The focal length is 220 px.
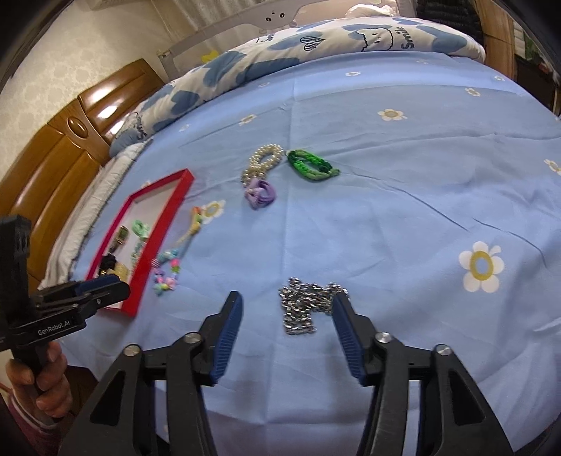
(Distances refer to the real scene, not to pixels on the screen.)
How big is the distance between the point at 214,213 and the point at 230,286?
12.6 cm

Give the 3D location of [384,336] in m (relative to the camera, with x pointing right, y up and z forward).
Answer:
(0.040, -0.039, 0.075)

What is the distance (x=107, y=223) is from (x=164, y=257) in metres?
0.403

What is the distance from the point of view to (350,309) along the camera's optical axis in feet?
0.323

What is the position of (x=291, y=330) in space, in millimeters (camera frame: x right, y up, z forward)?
(5, -71, 161)

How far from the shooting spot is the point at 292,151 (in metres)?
0.289

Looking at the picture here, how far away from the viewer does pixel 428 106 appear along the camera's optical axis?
0.922ft

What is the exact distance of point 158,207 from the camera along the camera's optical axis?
37.7cm

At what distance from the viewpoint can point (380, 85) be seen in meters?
0.377

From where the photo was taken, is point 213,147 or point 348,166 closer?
point 348,166

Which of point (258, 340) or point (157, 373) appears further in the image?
point (258, 340)

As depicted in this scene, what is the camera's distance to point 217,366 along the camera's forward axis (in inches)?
2.77

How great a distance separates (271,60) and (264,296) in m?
0.873

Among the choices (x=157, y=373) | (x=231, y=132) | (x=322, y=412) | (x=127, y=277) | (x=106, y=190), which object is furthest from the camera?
(x=106, y=190)

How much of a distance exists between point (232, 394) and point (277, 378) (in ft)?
0.137

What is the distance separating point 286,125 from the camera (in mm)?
373

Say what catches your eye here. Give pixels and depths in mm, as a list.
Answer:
- red tray [168, 210]: 316 mm

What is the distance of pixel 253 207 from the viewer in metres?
0.267
